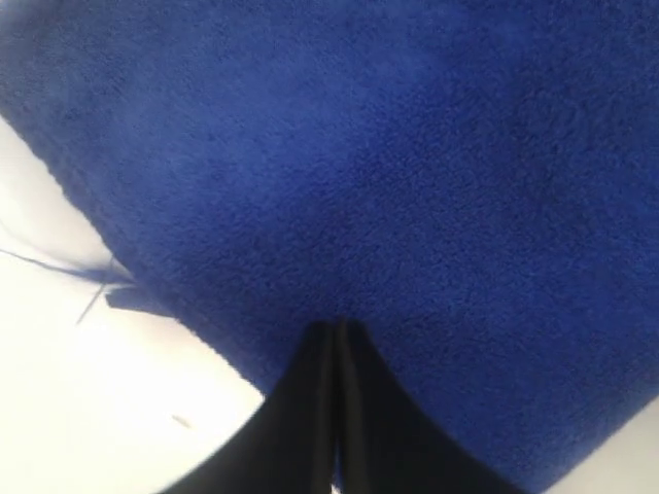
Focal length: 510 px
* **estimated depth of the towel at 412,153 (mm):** 132
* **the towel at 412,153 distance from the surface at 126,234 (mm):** 76
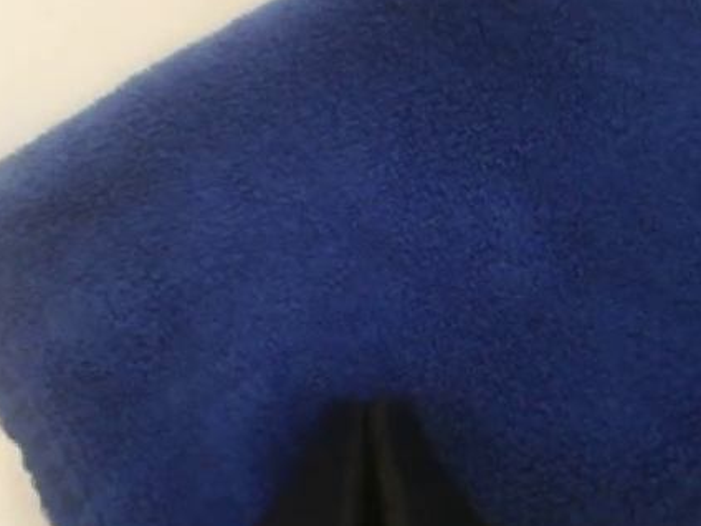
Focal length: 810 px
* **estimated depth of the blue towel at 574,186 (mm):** 130
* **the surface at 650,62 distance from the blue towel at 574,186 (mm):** 25
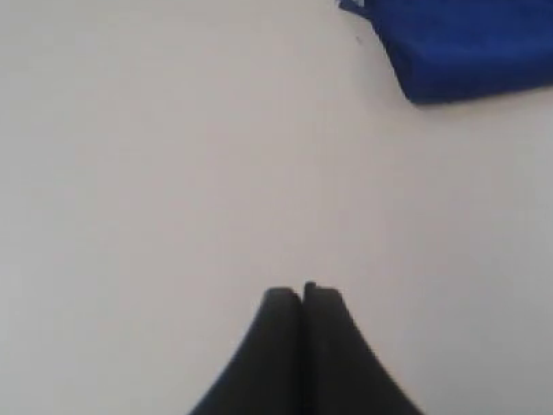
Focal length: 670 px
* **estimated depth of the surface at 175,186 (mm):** 348
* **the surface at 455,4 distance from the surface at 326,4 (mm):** 86
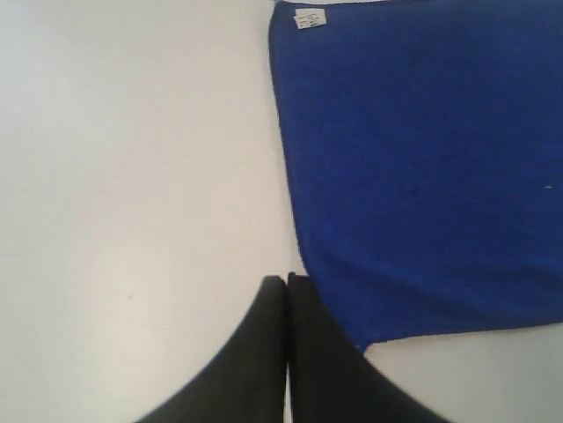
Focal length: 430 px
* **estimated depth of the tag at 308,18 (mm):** 390
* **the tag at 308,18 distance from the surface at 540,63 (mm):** 199
